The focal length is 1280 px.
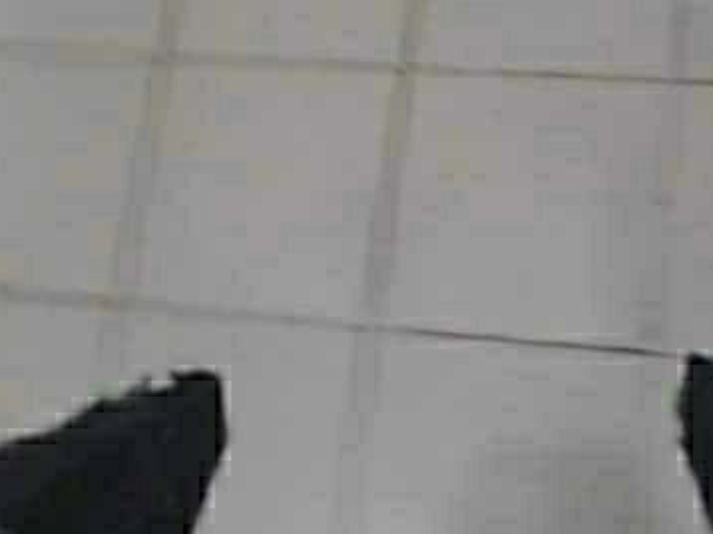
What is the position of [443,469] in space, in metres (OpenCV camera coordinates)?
(0.087, 0.205, 1.292)

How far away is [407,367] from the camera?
4.385 ft

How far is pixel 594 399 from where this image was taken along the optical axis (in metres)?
1.267

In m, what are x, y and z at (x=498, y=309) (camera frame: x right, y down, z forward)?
(0.147, 0.045, 1.326)

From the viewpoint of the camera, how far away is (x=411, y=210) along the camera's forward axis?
1.389 meters

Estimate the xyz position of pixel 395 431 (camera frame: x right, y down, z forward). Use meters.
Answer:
(0.040, 0.169, 1.320)

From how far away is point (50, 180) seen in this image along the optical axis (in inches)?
60.20

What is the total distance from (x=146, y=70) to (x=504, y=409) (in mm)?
591

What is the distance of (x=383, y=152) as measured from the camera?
1418 mm

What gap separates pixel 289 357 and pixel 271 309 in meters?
0.058

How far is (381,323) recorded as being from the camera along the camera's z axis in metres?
1.360

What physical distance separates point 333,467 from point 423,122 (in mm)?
387

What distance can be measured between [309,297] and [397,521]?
0.261m

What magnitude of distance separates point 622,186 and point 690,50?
6.64 inches

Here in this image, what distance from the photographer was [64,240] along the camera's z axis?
59.13 inches

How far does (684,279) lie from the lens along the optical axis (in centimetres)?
127.8

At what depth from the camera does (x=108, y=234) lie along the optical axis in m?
1.488

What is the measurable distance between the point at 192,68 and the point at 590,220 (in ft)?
1.649
